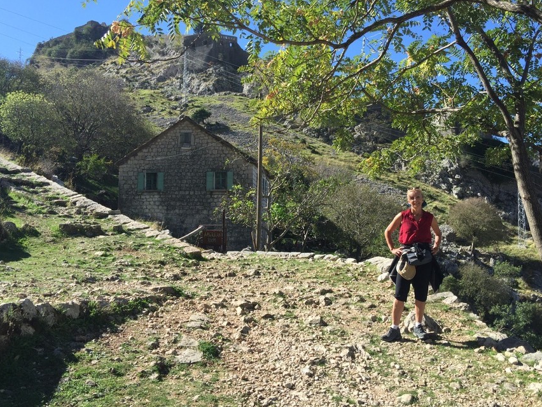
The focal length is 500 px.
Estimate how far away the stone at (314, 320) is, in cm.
646.1
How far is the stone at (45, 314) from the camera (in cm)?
545.9
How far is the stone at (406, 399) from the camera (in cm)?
440.6
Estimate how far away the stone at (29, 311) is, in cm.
527.3
